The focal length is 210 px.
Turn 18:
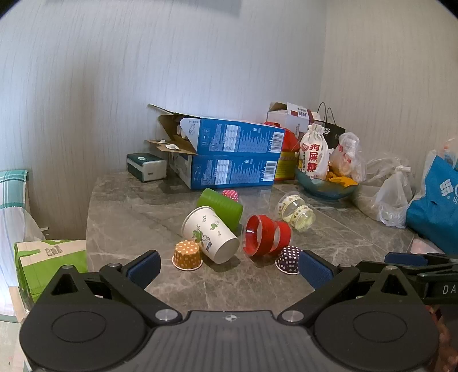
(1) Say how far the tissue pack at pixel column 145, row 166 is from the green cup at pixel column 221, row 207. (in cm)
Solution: 33.0 cm
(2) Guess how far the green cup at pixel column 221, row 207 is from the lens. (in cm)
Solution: 40.5 cm
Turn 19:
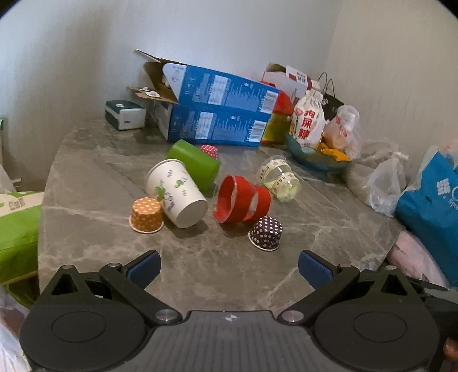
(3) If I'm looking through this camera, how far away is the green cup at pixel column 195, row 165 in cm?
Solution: 34.2 cm
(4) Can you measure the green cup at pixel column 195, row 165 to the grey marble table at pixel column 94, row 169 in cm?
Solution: 20.1 cm
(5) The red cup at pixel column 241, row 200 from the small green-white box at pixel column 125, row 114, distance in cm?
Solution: 44.0 cm
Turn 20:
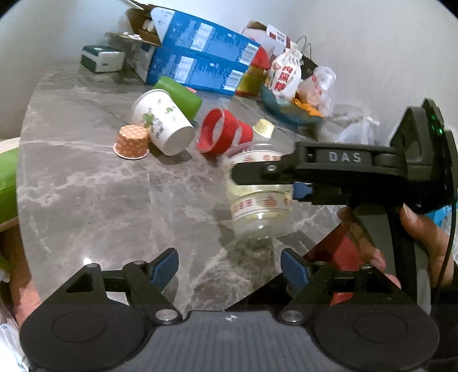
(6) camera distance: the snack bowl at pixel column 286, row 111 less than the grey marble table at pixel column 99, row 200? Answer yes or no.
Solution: No
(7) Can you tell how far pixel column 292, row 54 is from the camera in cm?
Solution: 53.9 cm
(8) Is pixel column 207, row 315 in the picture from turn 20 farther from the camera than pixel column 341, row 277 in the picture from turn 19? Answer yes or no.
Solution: No
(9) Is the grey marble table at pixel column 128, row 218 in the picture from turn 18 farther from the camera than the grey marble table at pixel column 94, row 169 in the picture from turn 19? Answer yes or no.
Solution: Yes
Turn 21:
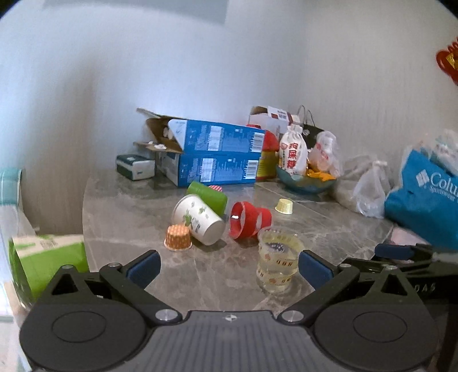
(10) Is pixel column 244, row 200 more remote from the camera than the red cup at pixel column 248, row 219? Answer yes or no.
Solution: Yes
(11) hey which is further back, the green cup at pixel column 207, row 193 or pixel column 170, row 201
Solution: Pixel column 170, row 201
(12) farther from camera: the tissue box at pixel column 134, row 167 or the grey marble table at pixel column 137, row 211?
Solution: The tissue box
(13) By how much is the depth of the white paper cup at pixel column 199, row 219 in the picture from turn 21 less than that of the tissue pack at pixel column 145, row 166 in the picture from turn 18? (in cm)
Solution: 24.6 cm
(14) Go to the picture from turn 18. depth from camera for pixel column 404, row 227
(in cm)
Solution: 54.0 cm
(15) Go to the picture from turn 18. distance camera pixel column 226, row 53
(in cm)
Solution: 71.0 cm
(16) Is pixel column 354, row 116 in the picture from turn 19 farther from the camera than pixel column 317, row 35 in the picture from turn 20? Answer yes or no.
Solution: No
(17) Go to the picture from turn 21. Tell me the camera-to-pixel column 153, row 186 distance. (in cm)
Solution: 62.1 cm
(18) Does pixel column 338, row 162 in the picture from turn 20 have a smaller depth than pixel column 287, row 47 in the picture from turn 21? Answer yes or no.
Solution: Yes
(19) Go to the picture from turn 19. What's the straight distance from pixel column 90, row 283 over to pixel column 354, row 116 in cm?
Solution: 69.7 cm
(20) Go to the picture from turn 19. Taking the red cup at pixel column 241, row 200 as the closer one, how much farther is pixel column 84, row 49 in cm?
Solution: 11.7 cm
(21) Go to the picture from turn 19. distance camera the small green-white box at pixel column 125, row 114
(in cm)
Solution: 50.2 cm
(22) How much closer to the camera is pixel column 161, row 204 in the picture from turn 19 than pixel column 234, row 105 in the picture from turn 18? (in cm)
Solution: 55.9 cm
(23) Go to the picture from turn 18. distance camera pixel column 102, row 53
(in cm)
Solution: 48.3 cm
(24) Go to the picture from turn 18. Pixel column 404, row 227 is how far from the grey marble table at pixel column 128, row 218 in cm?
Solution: 82.0 cm
